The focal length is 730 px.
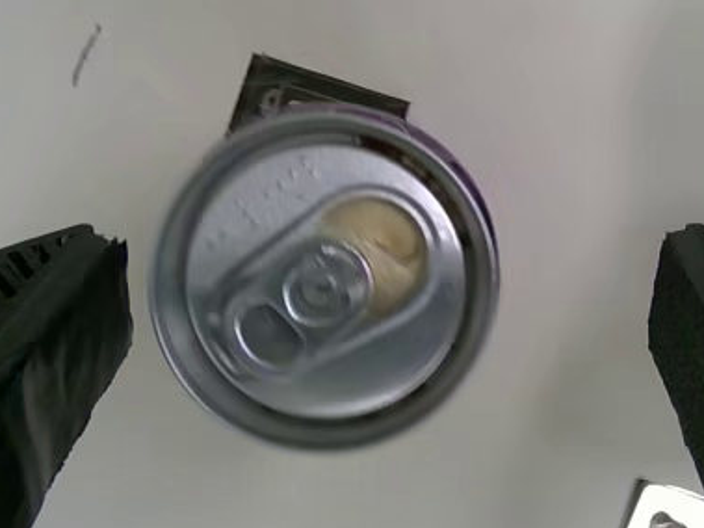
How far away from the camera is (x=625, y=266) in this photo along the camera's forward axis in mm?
263

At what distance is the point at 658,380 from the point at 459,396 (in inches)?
3.00

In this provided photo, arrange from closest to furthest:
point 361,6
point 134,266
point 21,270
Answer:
point 21,270 < point 361,6 < point 134,266

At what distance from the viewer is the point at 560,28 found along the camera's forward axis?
0.819 feet

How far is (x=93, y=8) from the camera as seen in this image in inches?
10.23

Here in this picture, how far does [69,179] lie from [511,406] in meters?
0.182

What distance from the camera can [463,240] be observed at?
116mm

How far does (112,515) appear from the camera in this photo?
29.3 centimetres

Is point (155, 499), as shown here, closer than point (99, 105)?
No

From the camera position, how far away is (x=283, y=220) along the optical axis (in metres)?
0.115

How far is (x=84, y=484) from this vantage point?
0.291m

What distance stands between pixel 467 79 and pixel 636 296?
0.103 m

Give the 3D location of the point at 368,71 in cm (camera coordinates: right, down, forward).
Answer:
(0.6, -6.9, 25.7)

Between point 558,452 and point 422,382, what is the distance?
0.178 m

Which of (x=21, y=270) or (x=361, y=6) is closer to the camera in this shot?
(x=21, y=270)

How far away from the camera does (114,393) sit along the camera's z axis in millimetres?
284

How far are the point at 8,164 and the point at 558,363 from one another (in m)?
0.213

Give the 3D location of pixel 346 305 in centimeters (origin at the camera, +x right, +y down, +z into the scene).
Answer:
(-0.1, 0.6, 11.8)

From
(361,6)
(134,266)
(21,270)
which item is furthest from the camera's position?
(134,266)

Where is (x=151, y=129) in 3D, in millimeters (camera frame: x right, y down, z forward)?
(-71, -49, 266)

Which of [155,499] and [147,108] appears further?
[155,499]

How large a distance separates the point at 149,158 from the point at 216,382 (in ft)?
0.541

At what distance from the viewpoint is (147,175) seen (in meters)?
0.269
